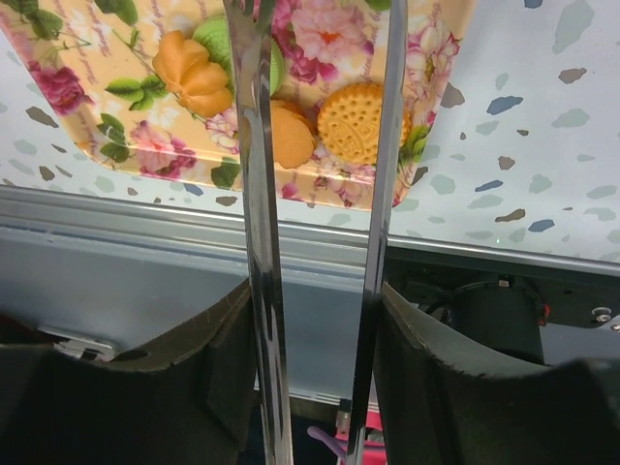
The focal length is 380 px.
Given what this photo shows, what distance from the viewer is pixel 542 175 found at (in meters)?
0.219

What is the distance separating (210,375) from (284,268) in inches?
10.92

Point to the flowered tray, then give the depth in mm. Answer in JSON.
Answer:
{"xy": [97, 58], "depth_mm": 203}

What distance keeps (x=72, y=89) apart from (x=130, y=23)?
0.221ft

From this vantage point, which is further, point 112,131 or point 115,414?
point 112,131

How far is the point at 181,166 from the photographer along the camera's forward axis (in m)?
0.254

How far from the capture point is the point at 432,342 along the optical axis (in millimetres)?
82

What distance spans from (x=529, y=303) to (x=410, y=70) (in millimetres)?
211

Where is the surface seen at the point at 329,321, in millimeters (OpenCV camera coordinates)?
(14, 93, 430)

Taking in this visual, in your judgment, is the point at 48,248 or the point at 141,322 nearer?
the point at 48,248

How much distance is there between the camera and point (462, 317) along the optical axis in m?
0.280

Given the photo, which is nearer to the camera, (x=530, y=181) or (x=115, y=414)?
(x=115, y=414)

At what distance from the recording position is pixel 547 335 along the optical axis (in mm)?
363

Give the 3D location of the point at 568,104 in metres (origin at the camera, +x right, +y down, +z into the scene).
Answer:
(0.121, -0.065, 0.182)

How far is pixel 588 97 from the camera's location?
17.7 cm

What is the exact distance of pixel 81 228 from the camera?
1.186ft

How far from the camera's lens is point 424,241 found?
11.38 inches

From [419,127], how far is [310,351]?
40.2 cm
